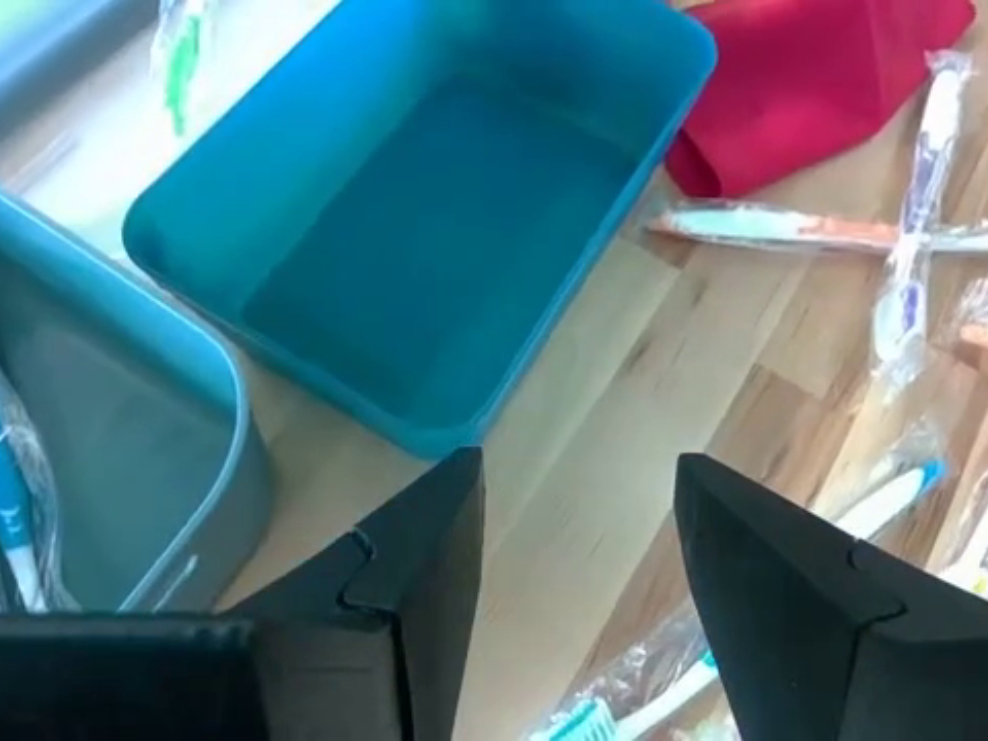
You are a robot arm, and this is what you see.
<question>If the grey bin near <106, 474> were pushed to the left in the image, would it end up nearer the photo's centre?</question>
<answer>no</answer>
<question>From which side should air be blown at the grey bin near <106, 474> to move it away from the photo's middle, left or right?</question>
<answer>right</answer>
